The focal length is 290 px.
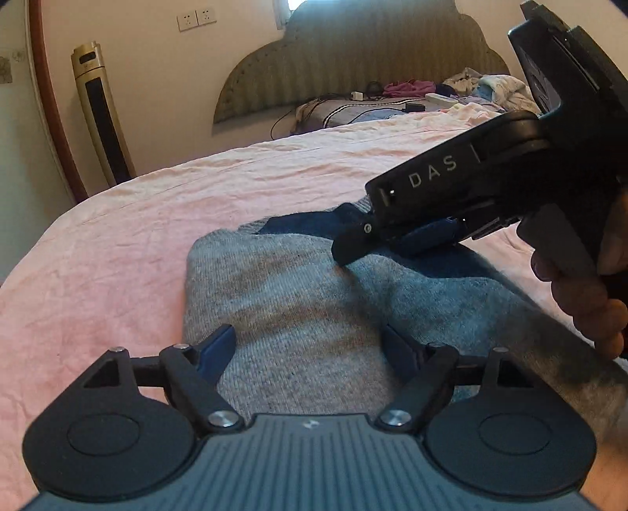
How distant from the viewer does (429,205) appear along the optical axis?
0.104 m

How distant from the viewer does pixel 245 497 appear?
0.123ft

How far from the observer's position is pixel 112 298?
0.780 ft

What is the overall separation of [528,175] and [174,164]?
1407 millimetres

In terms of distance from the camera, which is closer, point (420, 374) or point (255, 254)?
point (420, 374)

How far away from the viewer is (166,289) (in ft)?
0.781

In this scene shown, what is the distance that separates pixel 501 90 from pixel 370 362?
53.92 inches

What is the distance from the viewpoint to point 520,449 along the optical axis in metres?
0.040

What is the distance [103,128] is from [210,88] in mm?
514

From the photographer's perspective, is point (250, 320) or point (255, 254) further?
point (255, 254)

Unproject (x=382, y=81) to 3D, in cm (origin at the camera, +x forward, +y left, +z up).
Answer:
(131.2, -38.4, 95.6)

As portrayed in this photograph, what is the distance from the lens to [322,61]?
3.858 ft

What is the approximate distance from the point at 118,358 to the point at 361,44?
160.4 cm

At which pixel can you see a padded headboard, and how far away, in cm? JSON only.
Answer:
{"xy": [353, 59], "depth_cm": 120.6}

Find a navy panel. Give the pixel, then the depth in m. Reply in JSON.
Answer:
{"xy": [310, 226], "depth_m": 0.235}

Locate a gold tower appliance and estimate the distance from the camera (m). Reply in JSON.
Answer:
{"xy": [102, 114], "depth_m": 0.804}

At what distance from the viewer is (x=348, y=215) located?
0.792 ft

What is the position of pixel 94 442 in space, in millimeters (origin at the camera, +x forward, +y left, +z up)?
(41, 47, -40)

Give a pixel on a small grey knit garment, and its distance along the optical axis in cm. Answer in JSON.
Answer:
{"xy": [298, 299], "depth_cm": 15.5}

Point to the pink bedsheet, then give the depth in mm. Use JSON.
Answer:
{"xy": [118, 244], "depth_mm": 324}

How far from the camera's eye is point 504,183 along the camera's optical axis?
93 mm

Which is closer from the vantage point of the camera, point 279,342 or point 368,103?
point 279,342
